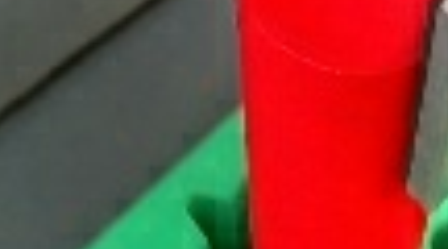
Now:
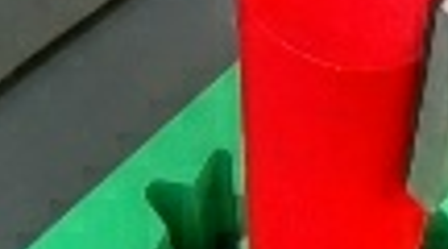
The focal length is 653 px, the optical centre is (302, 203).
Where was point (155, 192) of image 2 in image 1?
[196, 206]
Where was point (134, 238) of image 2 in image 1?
out of view
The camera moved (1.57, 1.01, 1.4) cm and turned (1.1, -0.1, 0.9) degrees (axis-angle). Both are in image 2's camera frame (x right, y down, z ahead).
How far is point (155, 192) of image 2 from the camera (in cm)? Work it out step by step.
In image 1: (196, 206)
Lens distortion: small
Without the rotation = (196, 206) rotated by (-1.1, 0.1, -0.9) degrees = (197, 220)
Shift in x = 197 - 155 = 42 px
Pixels from centre = 197 - 302 = -105 px
Depth = (focal length · move right - pixels from centre · move ahead) / shift = (653 · 1.57 - (-105) · 1.4) / 42 = (1025.21 - (-147)) / 42 = 1172.21 / 42 = 27.9 cm
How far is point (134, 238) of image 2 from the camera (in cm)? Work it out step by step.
In image 1: out of view, so can't triangulate
Depth by eye ≈ 26.3 cm
